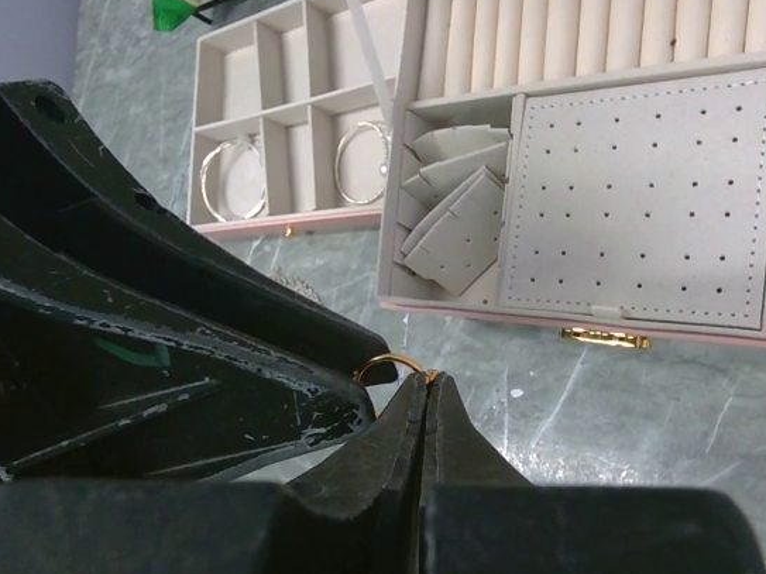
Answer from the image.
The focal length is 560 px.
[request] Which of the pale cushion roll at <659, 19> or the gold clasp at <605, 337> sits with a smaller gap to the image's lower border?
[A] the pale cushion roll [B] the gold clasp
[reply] B
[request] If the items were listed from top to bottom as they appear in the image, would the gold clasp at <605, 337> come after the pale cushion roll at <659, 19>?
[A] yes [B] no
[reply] A
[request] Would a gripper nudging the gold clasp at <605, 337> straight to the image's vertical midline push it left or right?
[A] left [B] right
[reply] A
